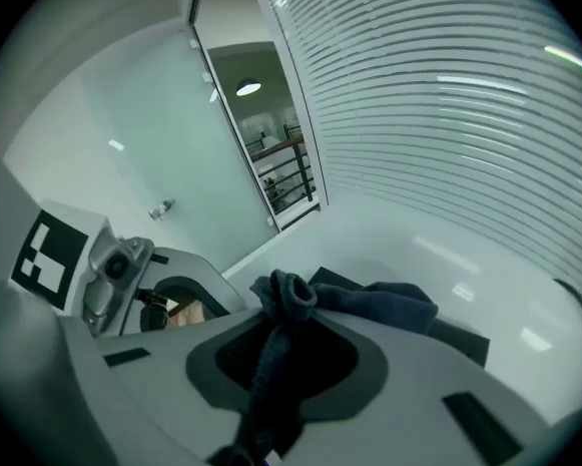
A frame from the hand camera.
the surface at [199, 237] range from camera: 120 centimeters.
depth at the surface at [166, 265]: 10 centimeters.
relative depth the surface at [234, 206] wrt the surface at [420, 195]: 100 centimeters.
estimated depth of the surface at [268, 310]: 9 centimeters.
the surface at [286, 154] vs the surface at [166, 222] farther: The surface at [286, 154].
